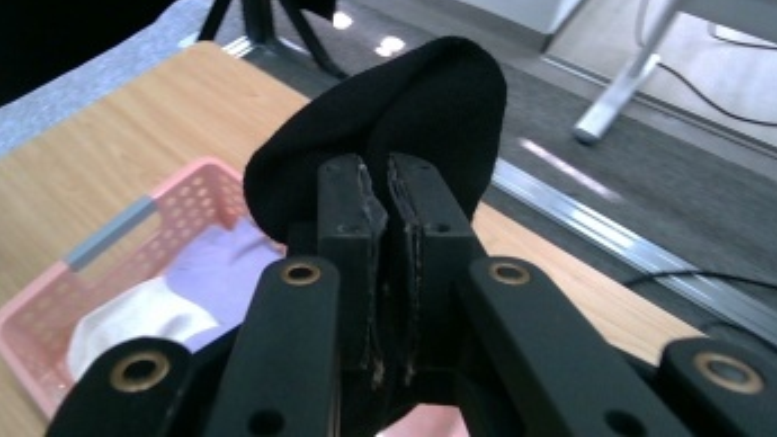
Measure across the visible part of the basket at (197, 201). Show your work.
Physical span ≈ 21.1 cm
Edges: (15, 373), (219, 163)
Span in pixels = √((219 − 15)² + (373 − 163)²) = 293 px
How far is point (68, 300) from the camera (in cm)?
37.9
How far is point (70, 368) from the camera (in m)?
0.380
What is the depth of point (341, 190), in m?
0.091
